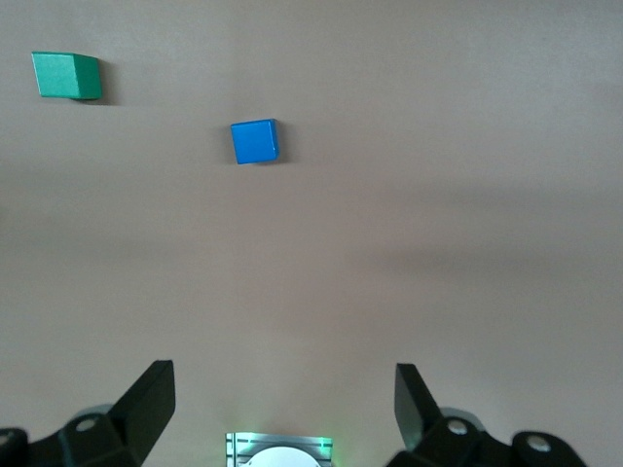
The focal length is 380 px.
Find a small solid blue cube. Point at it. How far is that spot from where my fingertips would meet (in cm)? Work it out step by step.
Where the fingertips would meet: at (289, 372), depth ≈ 16.4 cm
Small solid blue cube: at (256, 141), depth ≈ 46.8 cm
Forward = object depth − fingertip depth = 46.8 − 16.4 = 30.4 cm
Right of the fingertips ≈ -6.1 cm
Down from the fingertips ≈ -17.6 cm
Distance = √(forward² + right² + down²) = √(30.4² + (-6.1)² + (-17.6)²) = 35.7 cm
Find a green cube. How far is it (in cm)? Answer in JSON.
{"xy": [66, 76], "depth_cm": 43.7}
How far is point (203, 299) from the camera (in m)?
0.589
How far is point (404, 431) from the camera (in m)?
0.134
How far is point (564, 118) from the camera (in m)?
0.496
